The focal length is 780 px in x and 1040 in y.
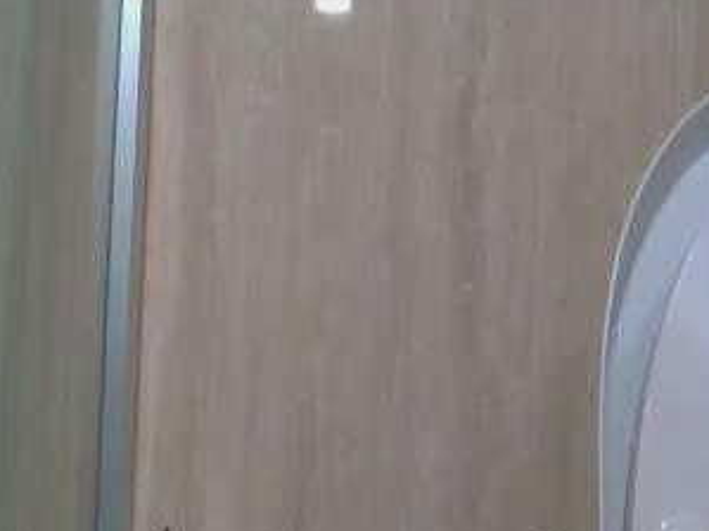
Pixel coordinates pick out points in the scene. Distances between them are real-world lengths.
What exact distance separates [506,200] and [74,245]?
46.1 cm

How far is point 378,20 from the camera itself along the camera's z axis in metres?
0.88

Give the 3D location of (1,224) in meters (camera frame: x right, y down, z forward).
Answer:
(-0.265, -0.023, 0.570)

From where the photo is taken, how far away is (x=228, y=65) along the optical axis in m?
0.87

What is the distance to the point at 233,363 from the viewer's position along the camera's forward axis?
32.47 inches

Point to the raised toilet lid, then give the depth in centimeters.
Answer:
[703, 200], 57.7 centimeters

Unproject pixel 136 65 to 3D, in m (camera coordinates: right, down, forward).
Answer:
(-0.236, -0.161, 0.833)

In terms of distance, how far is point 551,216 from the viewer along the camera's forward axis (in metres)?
0.86

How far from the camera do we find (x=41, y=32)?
675 mm

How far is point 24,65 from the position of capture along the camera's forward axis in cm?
62.8

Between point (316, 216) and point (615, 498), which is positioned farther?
point (316, 216)

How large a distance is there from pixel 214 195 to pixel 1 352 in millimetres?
310

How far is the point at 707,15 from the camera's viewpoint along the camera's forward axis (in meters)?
0.89

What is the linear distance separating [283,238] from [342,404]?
0.15m

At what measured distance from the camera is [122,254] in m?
0.81

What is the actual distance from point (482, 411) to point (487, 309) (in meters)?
0.08
